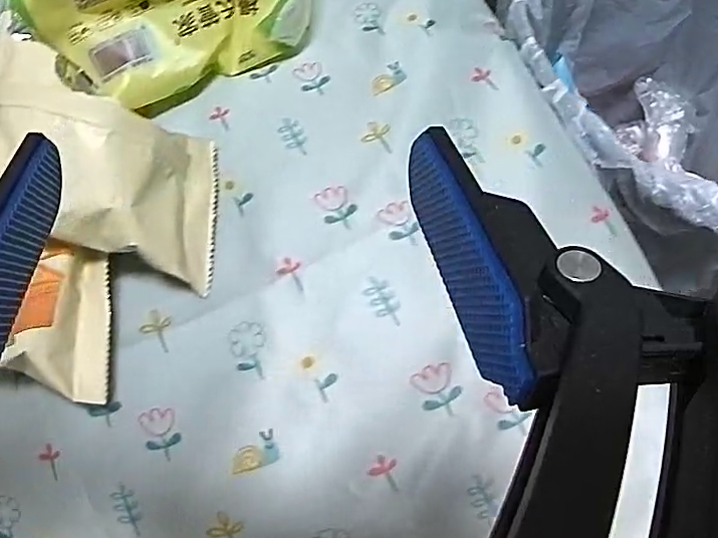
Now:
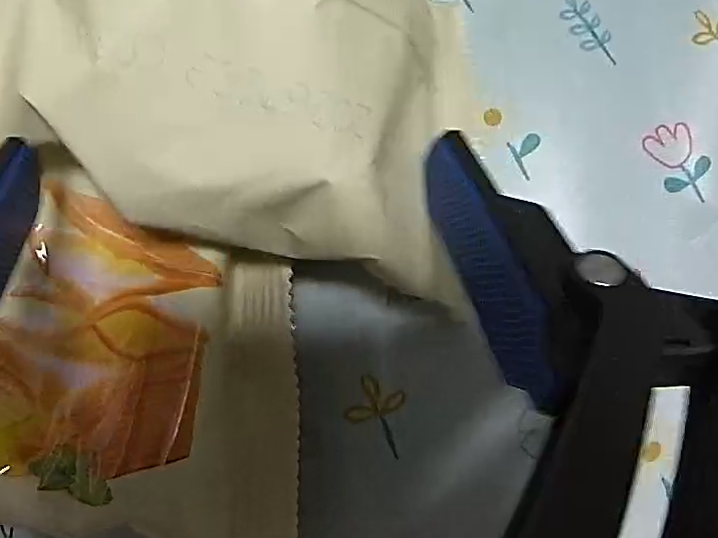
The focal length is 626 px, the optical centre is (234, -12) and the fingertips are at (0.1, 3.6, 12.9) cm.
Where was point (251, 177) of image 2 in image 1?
[79, 207]
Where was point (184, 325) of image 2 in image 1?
[53, 271]
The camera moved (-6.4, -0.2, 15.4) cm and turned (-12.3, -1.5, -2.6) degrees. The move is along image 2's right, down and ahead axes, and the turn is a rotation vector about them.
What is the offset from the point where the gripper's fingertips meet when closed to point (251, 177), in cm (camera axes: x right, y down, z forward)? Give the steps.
Same point in image 1: (79, 207)
Lens distortion: too large to triangulate
Depth by eye ≈ 10.1 cm
Right of the camera ≈ 0.3 cm
Down from the camera ≈ 3.2 cm
From the fingertips = (right, down, depth) - fingertips = (0.3, 3.2, 10.1) - (0.1, 3.6, 12.9) = (0.2, -0.4, -2.8) cm
Between the fingers? maybe
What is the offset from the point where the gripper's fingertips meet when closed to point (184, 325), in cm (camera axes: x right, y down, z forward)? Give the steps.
Same point in image 1: (53, 271)
Lens distortion: too large to triangulate
Depth by eye ≈ 10.9 cm
Right of the camera ≈ -1.0 cm
Down from the camera ≈ 6.6 cm
From the fingertips = (right, down, depth) - fingertips = (-1.0, 6.6, 10.9) - (0.1, 3.6, 12.9) = (-1.1, 3.0, -2.0) cm
Between the fingers? no
